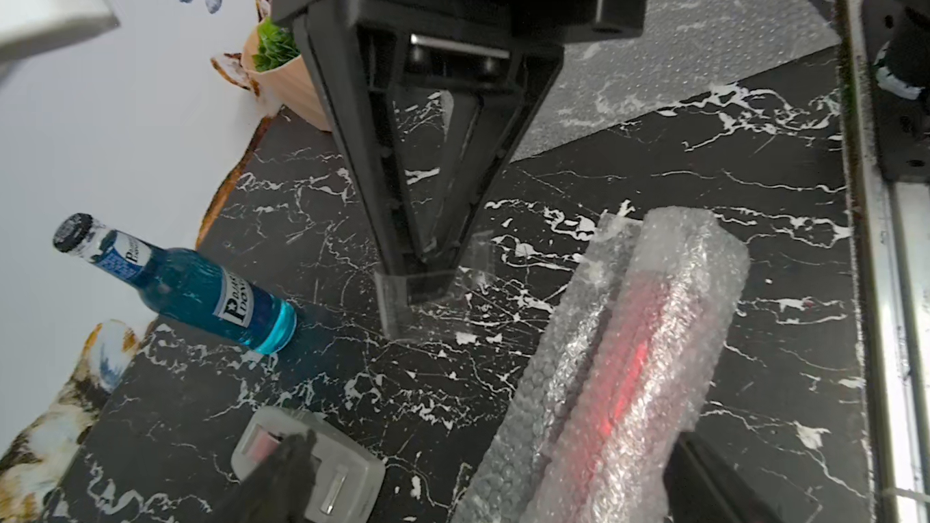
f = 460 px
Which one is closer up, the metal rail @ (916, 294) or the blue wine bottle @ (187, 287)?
The metal rail

